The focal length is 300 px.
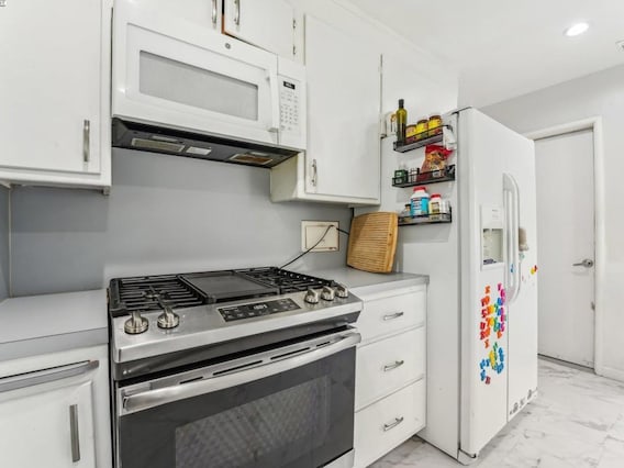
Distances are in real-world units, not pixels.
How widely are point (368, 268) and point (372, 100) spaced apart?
101 centimetres

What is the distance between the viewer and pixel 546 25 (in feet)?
6.52

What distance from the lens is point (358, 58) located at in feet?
5.71

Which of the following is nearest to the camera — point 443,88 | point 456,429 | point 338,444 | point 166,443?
point 166,443

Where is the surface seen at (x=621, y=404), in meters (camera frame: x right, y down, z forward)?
(2.11, 1.17, 2.04)

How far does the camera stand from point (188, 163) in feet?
4.91

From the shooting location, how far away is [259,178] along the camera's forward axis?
1.71m

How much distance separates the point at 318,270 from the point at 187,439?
3.90 ft

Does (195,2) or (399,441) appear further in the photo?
(399,441)

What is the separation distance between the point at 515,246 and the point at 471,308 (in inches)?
22.7

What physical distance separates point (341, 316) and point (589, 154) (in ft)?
9.46

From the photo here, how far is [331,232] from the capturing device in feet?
6.52

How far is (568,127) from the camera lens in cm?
264

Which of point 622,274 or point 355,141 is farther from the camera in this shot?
point 622,274

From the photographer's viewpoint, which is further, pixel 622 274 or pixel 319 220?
pixel 622 274

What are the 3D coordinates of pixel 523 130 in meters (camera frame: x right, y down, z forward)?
(2.09, -1.02, 2.96)

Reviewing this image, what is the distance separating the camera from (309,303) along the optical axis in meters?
1.07

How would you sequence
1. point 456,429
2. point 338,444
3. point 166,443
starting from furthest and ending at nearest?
point 456,429
point 338,444
point 166,443

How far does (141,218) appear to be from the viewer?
1.38 m

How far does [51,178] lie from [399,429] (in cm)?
182

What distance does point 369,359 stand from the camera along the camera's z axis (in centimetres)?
140

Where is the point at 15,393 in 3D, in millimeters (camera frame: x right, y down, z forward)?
(-681, 368, 709)

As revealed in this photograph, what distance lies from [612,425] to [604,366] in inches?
33.9
